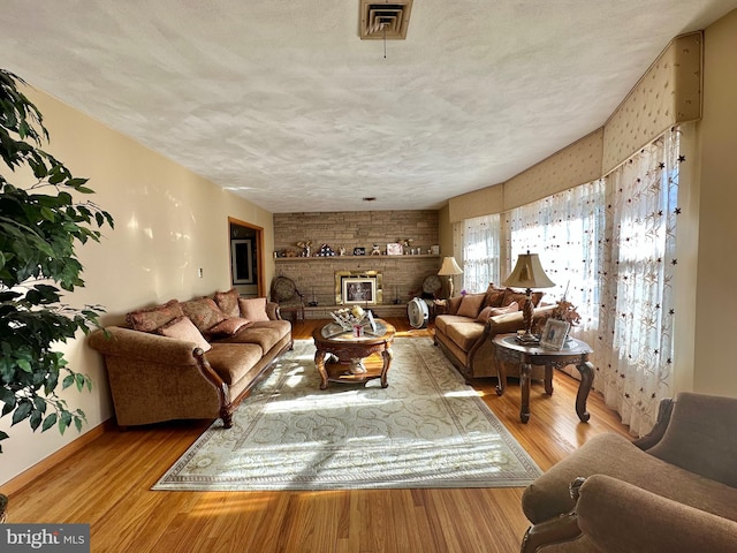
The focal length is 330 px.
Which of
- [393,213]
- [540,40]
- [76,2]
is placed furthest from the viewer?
[393,213]

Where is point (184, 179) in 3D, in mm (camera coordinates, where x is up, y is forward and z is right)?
(1142, 3846, -2155)

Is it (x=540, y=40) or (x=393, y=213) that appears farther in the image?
(x=393, y=213)

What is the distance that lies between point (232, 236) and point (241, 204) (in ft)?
7.51

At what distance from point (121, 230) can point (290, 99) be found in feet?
6.06

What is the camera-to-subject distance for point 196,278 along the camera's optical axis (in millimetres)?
4098

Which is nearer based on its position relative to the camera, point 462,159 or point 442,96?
point 442,96

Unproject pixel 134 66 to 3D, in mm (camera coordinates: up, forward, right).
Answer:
(1195, 1863, -1332)

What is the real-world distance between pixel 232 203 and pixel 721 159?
5373 millimetres

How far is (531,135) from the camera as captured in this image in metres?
3.05

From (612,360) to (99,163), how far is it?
4516mm

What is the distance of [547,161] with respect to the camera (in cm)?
379

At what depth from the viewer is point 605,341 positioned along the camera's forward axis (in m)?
2.99

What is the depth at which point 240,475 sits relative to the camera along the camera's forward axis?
2.04 m

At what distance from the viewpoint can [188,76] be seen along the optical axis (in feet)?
6.49

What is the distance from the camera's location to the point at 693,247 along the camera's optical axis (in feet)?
6.00

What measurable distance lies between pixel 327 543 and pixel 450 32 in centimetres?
258

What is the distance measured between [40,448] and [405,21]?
10.9ft

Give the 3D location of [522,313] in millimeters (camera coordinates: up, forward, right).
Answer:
(-368, 3225, 1512)

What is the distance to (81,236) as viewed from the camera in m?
1.09

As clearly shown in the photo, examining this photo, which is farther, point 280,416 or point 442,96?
point 280,416

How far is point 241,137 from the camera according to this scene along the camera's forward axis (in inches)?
116

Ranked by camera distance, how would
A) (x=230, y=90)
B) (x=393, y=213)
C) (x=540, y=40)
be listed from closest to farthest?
(x=540, y=40), (x=230, y=90), (x=393, y=213)
